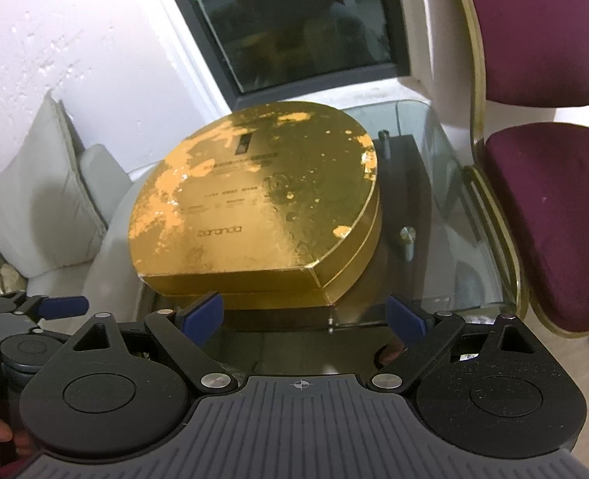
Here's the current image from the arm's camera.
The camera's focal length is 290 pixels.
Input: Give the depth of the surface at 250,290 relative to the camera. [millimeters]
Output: roughly 312 mm
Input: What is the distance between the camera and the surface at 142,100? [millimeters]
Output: roughly 571 mm
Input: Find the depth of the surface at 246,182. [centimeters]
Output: roughly 34.8 cm
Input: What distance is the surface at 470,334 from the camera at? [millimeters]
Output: roughly 75 mm
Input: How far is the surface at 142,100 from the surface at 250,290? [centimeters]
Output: roughly 56.4 cm
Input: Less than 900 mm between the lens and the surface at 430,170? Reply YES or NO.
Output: YES
